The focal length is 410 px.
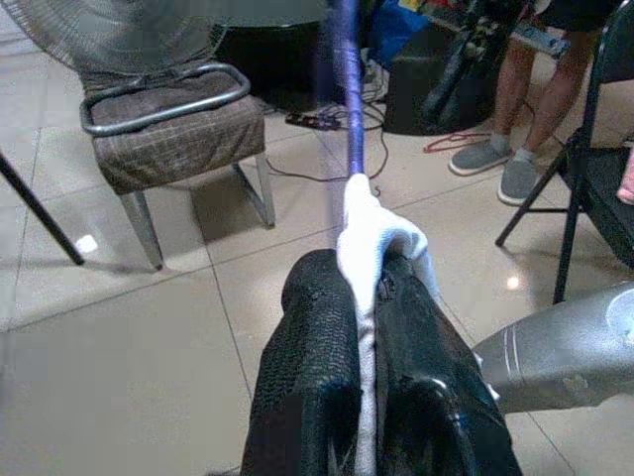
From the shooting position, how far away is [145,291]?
1116 mm

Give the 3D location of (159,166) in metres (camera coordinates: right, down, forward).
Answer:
(-0.381, -0.180, 0.956)

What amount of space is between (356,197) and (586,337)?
1.092 ft

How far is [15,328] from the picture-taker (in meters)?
1.036

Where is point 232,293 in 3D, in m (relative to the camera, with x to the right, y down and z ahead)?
(-0.240, 0.143, 1.109)

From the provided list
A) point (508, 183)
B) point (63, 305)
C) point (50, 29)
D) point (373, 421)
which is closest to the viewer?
point (373, 421)

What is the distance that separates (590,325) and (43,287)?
1.282 m

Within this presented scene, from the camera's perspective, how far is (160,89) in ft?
3.543

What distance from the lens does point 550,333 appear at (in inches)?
14.51

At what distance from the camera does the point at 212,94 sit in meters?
1.042

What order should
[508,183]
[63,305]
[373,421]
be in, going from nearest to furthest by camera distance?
[373,421], [63,305], [508,183]

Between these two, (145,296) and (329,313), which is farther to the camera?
(145,296)

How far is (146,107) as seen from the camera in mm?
1012

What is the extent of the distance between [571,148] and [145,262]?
1.141m

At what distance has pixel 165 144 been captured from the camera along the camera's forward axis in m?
0.938

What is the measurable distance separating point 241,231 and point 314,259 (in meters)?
1.211

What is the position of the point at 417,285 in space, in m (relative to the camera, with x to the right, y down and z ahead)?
(0.019, 0.009, 0.078)

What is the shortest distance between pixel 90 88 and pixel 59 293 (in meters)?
0.572

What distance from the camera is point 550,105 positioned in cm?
126.1

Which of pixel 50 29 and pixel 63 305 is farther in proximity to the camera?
pixel 63 305

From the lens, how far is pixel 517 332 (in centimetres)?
41.1

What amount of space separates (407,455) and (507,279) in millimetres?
1204
